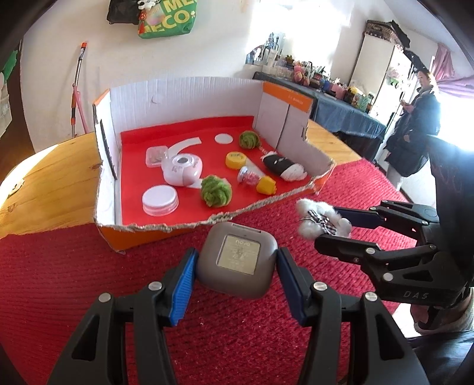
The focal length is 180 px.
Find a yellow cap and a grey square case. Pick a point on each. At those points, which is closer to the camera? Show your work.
Yellow cap: at (235, 160), depth ~ 25.0 cm
Grey square case: at (237, 264), depth ~ 10.4 cm
Compare the depths: 10.4 < 25.0
Answer: grey square case
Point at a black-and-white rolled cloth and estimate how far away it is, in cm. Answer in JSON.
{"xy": [281, 167], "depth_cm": 23.6}
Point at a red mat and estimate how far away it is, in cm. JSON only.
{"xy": [89, 284], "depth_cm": 11.4}
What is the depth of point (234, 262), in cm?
10.5
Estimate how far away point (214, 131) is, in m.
0.317
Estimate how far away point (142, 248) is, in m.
0.153
